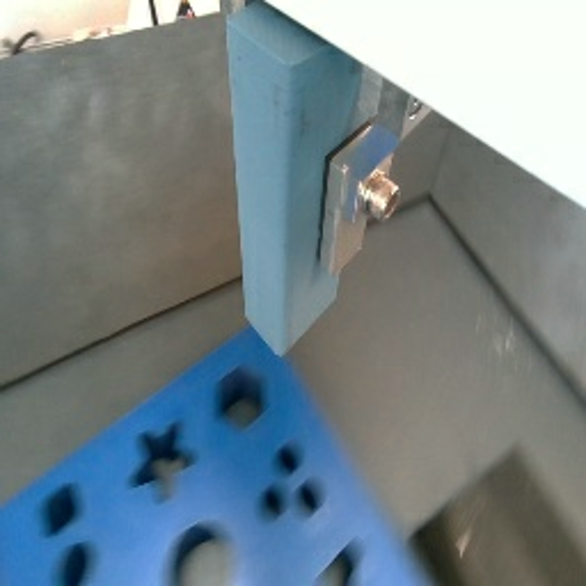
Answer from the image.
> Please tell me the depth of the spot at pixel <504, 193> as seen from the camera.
Around 17.2 in
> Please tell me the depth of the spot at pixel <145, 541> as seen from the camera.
Around 9.6 in
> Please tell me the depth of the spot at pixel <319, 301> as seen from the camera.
Around 6.3 in
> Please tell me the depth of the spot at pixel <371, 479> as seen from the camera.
Around 12.7 in
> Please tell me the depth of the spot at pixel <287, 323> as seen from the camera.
Around 5.9 in
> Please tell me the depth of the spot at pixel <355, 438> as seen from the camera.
Around 13.4 in
